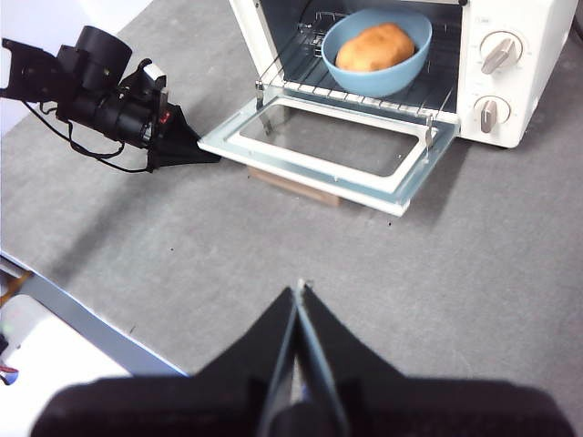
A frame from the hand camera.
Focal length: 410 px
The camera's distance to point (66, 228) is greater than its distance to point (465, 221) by 15.3 centimeters.
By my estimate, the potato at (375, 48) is 44.5 centimeters from the camera.
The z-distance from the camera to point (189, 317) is 48.2 centimeters.
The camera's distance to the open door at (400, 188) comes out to 45.0 centimeters.
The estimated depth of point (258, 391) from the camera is 6.5 centimeters.
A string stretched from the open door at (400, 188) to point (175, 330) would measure 30.3 centimeters.
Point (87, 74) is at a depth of 48.9 centimeters.
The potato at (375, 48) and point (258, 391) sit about 44.4 centimeters from each other.
